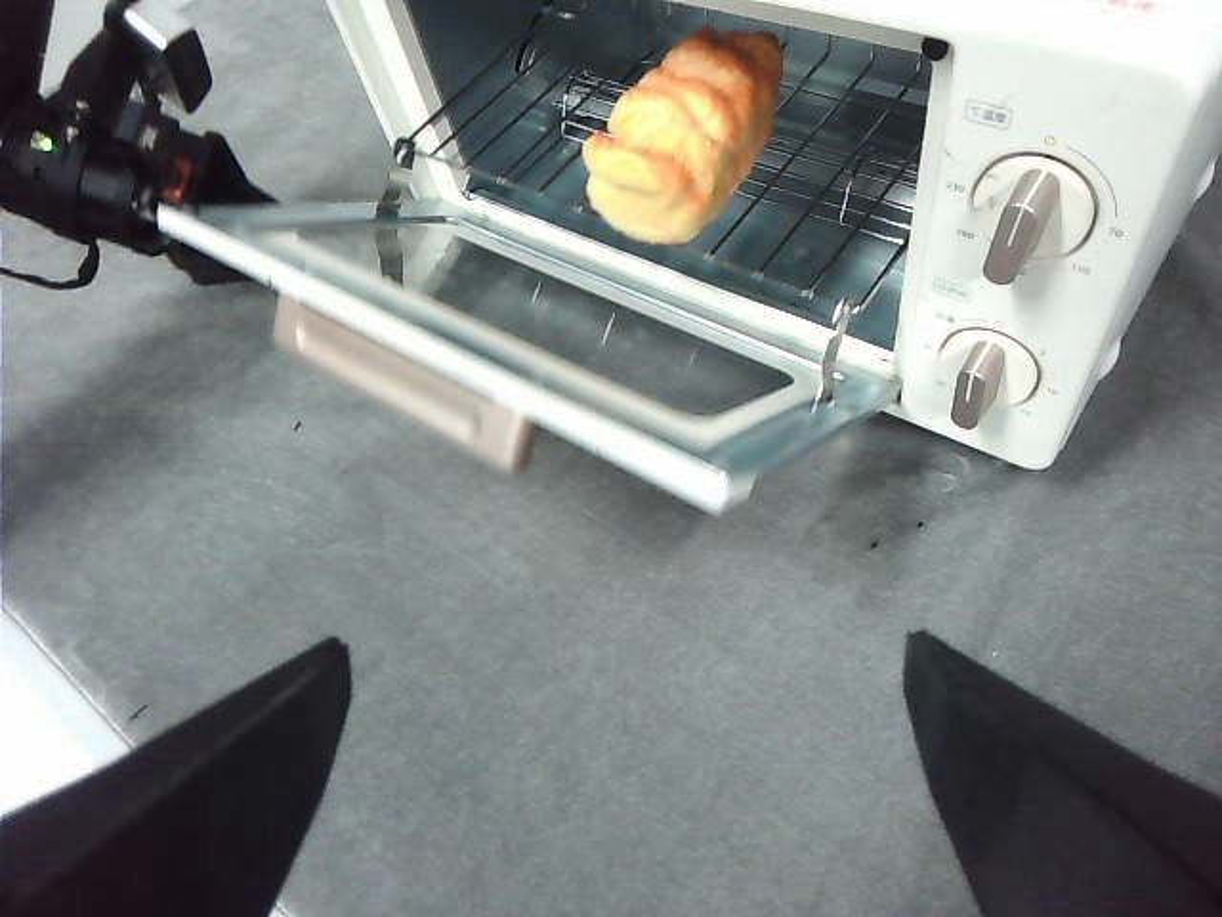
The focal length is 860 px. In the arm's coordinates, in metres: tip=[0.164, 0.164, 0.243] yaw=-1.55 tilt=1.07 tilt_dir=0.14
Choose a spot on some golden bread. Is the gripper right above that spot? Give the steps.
Golden bread: pixel (684, 130)
Going straight down, the gripper lands: below the image
Gap right in the image ≈ 0.007 m
Gap up in the image ≈ 0.276 m
Image right, in the arm's axes = (cos(yaw), sin(yaw)) = (cos(-1.55), sin(-1.55)) = (0.021, -1.000)
Image up, in the arm's axes = (-sin(yaw), cos(yaw)) = (1.000, 0.021)
Move = gap right × image right + gap up × image up = 0.007 × (0.021, -1.000) + 0.276 × (1.000, 0.021) = (0.276, -0.001) m
Target = tip + move = (0.164, 0.164) + (0.276, -0.001) = (0.440, 0.163) m
Length of the move = √(0.276² + (-0.001)²) = 0.276 m
Lined up (within 0.02 m)? 0.276 ≥ 0.02, so no
